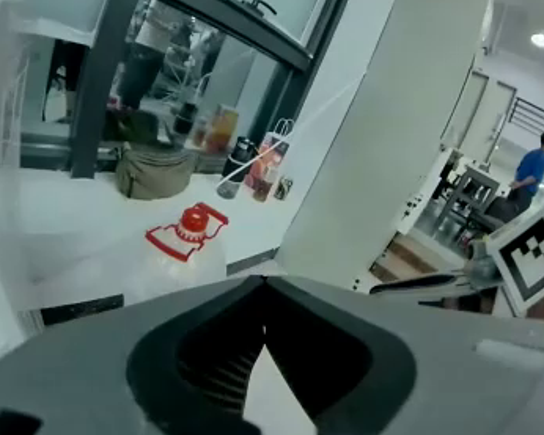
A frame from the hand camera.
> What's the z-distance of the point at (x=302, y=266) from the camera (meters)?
approximately 1.304 m
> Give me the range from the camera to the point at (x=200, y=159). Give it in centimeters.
approximately 103.0 cm
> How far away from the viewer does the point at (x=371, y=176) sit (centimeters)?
approximately 100.5 cm
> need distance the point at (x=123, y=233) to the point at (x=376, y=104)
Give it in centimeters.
approximately 108.6 cm
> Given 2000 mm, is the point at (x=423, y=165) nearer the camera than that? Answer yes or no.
yes
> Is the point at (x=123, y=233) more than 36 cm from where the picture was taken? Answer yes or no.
yes
